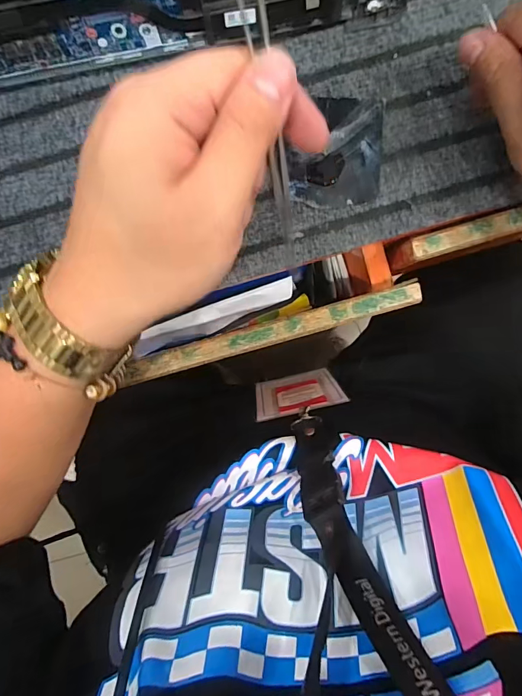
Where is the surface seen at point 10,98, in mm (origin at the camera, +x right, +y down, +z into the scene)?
(-188, -188, 313)

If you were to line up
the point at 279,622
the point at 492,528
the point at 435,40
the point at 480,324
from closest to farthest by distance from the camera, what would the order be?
the point at 279,622, the point at 492,528, the point at 435,40, the point at 480,324

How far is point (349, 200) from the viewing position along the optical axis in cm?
31.1

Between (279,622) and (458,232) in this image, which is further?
(458,232)

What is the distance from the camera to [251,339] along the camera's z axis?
32.4cm

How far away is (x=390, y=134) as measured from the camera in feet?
1.011

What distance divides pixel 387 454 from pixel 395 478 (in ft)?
0.062

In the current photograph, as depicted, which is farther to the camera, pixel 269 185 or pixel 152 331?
pixel 152 331

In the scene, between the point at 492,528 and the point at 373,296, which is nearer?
the point at 492,528

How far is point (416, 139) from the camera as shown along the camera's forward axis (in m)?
0.308

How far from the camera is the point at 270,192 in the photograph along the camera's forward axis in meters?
0.313

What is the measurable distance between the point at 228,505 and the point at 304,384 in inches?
7.95

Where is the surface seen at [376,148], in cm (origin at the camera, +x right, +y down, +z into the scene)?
(8.5, -14.7, 30.7)

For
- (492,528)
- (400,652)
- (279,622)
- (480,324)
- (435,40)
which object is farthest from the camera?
(480,324)

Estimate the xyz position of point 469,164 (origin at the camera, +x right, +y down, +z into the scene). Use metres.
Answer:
(0.154, -0.136, 0.308)

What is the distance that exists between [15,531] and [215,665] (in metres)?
0.151

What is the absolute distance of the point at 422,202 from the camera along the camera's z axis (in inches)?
12.26

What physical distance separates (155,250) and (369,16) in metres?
0.270

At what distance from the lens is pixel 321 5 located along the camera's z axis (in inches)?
10.88

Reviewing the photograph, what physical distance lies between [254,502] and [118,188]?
0.823ft

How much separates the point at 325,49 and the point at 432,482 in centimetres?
33.3

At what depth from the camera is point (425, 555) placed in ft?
0.861

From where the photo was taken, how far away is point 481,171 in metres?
0.308
